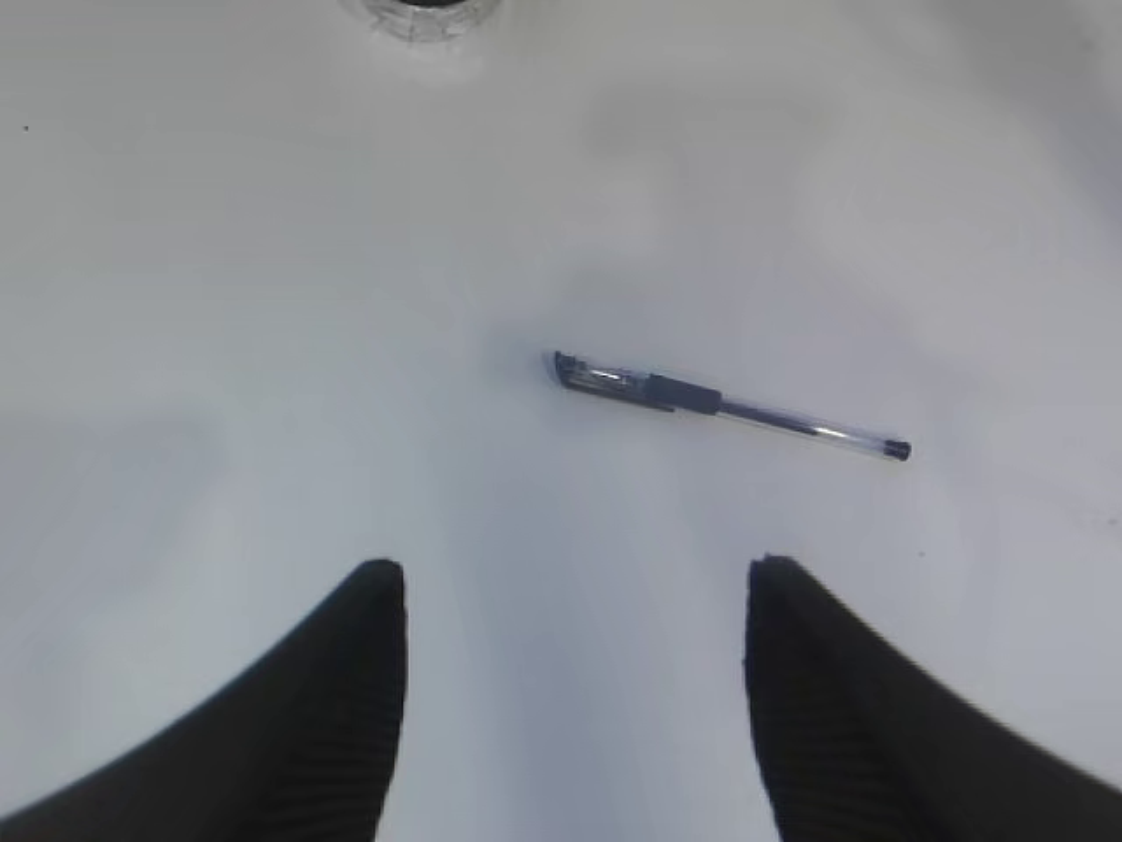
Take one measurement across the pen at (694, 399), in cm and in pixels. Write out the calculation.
Actual span ≈ 14.9 cm
Endpoints: (556, 370), (911, 447)
Span in pixels = √((911 - 556)² + (447 - 370)²) = 363 px
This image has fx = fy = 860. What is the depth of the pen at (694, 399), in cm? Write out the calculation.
Distance = focal length · actual span / span in pixels = 860 · 14.9 / 363 = 35.3 cm
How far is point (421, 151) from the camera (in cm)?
34.8
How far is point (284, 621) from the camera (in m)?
0.300
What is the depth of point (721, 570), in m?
0.331
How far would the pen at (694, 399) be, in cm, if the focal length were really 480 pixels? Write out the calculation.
Distance = focal length · actual span / span in pixels = 480 · 14.9 / 363 = 19.7 cm
